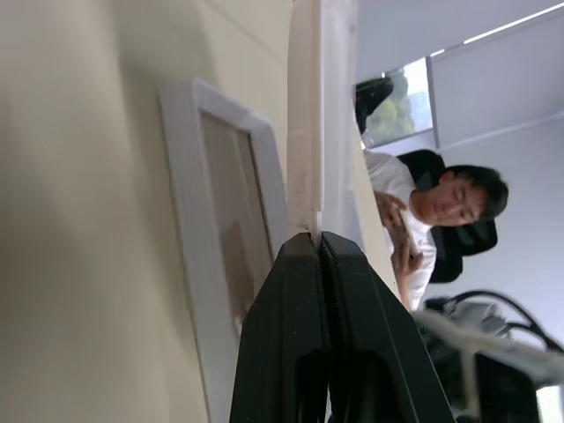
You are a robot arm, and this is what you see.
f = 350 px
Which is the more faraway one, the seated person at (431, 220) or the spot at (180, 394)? the seated person at (431, 220)
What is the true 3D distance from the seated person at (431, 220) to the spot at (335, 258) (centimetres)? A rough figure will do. about 108 centimetres
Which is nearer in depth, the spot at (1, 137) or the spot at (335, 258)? the spot at (335, 258)
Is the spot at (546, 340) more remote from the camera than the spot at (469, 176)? no
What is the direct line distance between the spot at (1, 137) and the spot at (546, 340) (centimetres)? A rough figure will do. about 33 centimetres
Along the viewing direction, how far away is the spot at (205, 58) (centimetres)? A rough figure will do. about 23 centimetres
